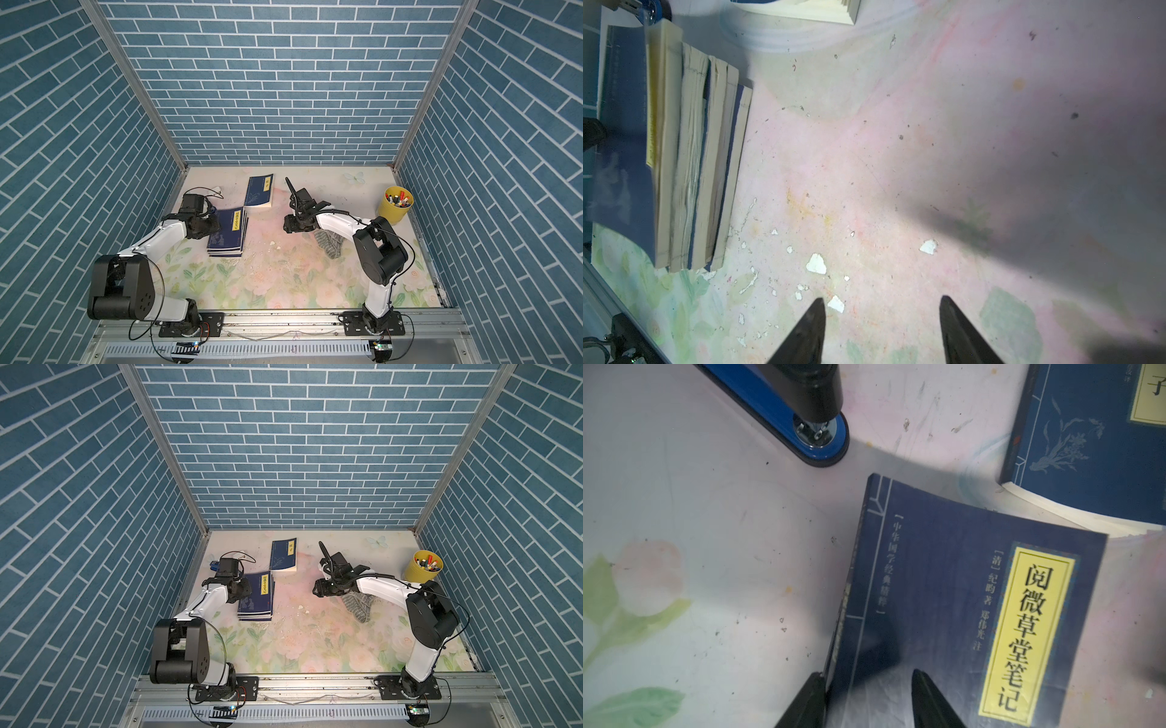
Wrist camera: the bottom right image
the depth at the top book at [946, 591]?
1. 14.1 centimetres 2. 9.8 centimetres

2

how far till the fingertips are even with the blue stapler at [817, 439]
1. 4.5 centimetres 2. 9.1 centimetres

2

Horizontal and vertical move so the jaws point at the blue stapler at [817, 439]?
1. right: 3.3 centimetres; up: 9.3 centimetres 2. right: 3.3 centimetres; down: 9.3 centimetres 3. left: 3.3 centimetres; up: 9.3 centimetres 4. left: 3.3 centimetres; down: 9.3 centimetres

3

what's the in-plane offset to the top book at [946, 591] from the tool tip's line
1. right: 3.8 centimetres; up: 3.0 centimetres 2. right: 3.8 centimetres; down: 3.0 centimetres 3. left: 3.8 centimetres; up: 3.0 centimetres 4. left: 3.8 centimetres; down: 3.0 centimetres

1

